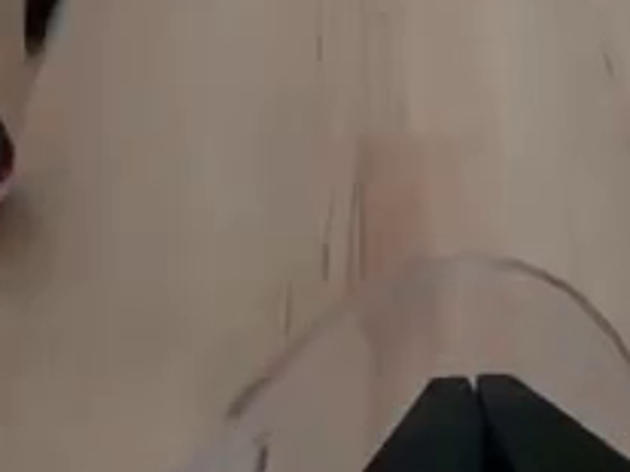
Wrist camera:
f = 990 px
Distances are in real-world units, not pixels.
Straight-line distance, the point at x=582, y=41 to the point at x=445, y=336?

approx. 133 mm

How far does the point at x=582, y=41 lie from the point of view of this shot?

approx. 347 mm

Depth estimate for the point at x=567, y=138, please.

approx. 321 mm

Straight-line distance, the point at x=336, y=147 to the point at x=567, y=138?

approx. 76 mm

